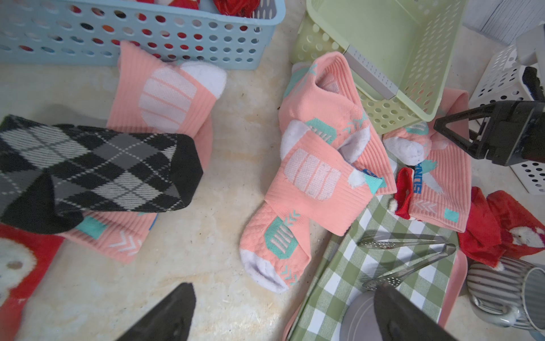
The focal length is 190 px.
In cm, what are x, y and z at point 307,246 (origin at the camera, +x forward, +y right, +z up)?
(24.5, 3.6, -7.9)

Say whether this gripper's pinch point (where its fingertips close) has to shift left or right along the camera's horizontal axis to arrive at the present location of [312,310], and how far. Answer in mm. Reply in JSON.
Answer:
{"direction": "right", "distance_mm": 41}

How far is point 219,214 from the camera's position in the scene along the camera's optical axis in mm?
230

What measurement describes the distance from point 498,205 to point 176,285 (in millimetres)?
501

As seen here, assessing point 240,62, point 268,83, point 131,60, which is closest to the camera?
point 131,60

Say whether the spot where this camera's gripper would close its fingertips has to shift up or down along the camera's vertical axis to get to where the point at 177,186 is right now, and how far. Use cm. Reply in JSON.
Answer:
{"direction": "up", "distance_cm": 4.5}

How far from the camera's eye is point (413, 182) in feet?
0.99

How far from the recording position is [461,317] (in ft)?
1.08

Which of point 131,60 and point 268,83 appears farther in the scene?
point 268,83

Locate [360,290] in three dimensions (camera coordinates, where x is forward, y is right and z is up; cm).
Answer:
(27.0, 11.5, -14.5)

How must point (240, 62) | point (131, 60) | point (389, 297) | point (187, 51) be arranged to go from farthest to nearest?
point (240, 62)
point (187, 51)
point (131, 60)
point (389, 297)

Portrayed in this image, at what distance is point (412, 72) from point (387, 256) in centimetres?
30.0

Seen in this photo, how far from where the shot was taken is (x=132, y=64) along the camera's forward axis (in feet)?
0.57

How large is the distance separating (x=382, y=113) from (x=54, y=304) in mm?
417

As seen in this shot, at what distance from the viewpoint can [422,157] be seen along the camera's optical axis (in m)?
0.30

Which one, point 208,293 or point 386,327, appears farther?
point 208,293

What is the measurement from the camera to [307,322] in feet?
0.74

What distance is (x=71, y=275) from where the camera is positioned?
18.1 cm

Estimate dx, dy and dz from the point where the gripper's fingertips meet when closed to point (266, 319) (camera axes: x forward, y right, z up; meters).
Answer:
(0.135, -0.016, -0.106)

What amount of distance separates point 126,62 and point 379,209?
0.34m

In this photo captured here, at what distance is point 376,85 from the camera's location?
233 millimetres

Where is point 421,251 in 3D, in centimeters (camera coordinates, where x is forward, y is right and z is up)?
(30.9, 23.1, -10.6)

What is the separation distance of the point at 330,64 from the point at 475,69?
1.523 feet

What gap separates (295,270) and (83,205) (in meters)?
0.22

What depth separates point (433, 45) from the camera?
1.064 feet

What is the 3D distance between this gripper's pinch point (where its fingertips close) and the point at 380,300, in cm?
4.7

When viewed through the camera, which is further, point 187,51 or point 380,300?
point 187,51
